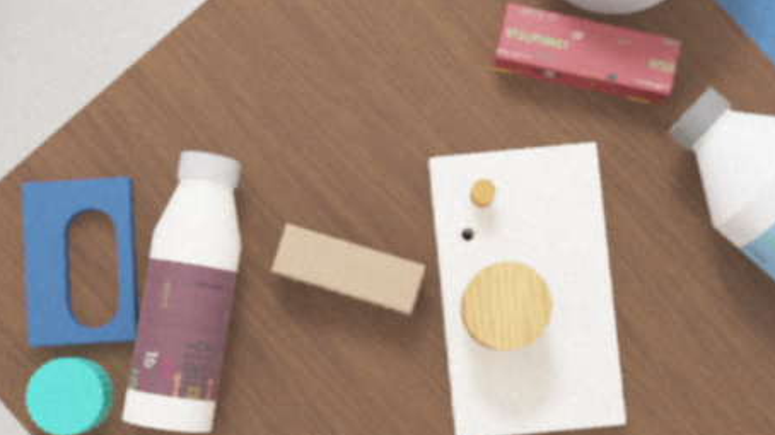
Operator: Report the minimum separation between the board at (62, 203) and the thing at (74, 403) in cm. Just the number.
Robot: 0.8
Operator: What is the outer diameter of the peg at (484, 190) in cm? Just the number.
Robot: 1.3
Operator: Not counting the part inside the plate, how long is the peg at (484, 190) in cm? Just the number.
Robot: 1.8
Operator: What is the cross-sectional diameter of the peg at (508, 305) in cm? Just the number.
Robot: 4.3
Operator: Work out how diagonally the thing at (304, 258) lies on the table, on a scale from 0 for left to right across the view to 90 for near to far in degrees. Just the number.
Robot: 17
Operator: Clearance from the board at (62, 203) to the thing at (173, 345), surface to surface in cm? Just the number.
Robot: 0.8
